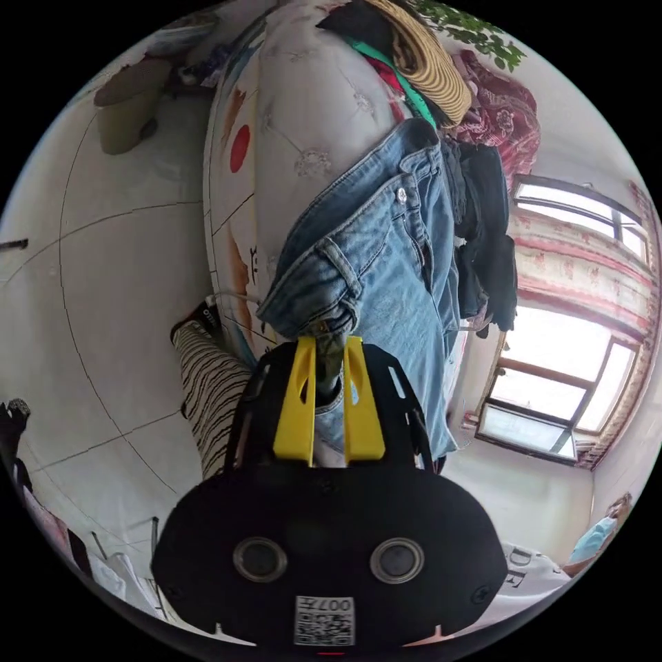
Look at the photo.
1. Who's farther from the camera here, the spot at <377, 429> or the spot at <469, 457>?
The spot at <469, 457>.
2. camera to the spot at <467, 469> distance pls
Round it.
Roughly 1.9 m from the viewpoint.
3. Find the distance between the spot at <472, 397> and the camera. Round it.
2.1 m, roughly.
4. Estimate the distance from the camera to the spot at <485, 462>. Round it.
About 1.8 m from the camera.
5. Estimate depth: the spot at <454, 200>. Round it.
The camera is 0.5 m from the spot at <454, 200>.
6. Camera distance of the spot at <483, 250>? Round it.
About 0.6 m from the camera.
